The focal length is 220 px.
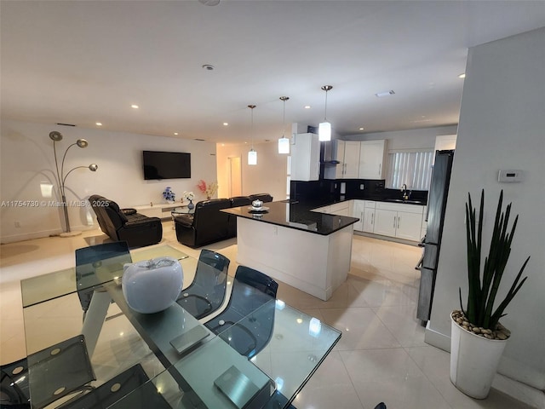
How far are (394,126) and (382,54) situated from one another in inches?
131

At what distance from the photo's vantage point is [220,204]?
436 centimetres

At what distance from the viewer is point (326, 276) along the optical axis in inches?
101

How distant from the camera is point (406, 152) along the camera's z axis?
5.07 metres

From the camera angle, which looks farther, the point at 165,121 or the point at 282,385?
the point at 165,121

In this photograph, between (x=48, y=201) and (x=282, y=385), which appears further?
(x=48, y=201)

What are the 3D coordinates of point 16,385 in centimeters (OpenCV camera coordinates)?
(-136, 96, 119)

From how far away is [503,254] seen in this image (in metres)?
1.36

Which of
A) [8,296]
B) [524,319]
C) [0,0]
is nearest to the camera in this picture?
[0,0]

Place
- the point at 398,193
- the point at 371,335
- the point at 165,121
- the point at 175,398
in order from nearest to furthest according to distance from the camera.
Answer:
the point at 175,398 → the point at 371,335 → the point at 165,121 → the point at 398,193

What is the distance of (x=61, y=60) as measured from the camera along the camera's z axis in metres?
1.94

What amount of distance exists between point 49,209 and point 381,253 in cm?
709

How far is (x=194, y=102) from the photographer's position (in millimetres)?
3131

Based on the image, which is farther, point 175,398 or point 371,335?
point 371,335

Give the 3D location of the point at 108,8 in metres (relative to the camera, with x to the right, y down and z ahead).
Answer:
(-0.95, -1.14, 1.30)

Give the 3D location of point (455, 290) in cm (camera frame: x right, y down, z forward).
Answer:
(152, 72, 187)

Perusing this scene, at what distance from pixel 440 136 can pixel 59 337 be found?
5.87 m

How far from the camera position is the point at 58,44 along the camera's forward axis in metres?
1.69

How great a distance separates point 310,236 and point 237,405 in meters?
1.86

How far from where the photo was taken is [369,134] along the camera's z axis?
5.61 metres

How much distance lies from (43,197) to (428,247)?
7.15 m

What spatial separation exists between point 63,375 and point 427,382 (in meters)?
2.33

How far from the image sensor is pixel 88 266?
87.3 inches
